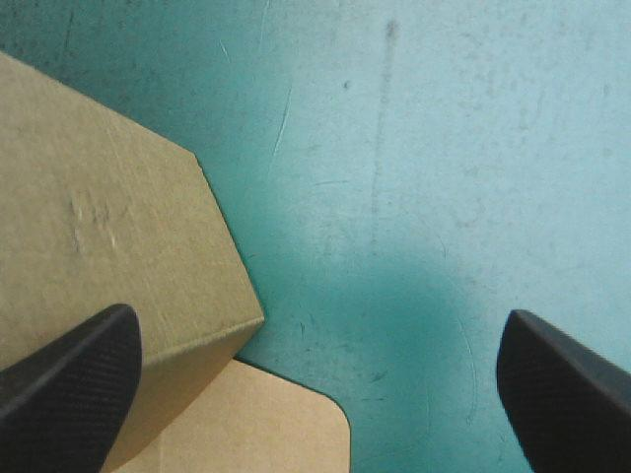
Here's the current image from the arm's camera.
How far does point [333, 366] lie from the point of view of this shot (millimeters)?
249 millimeters
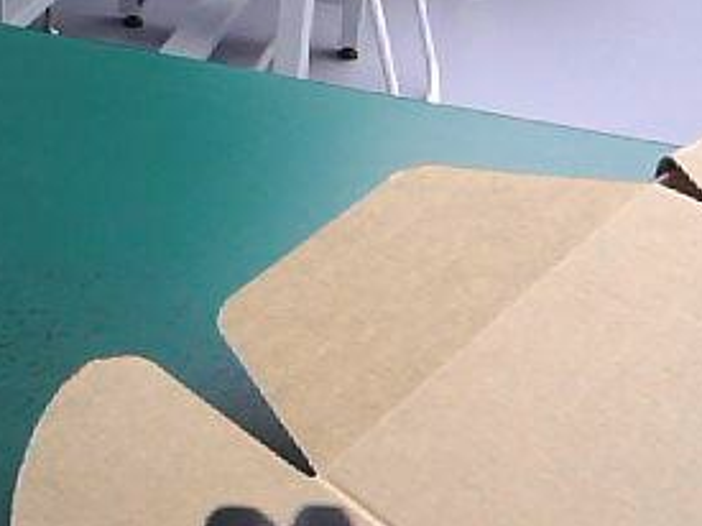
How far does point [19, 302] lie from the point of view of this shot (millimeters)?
546 millimeters
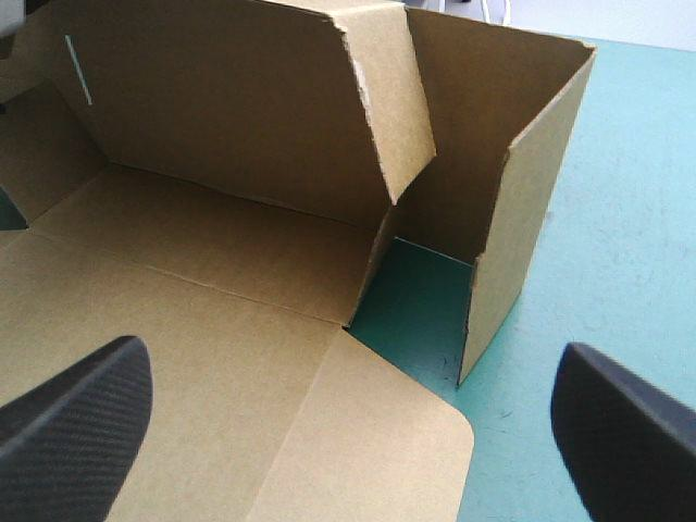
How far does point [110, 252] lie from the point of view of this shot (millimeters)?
417 millimeters
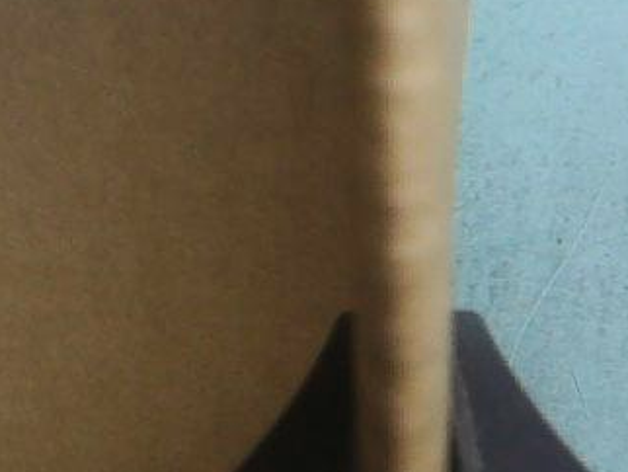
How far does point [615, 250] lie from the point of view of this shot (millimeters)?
377 millimeters
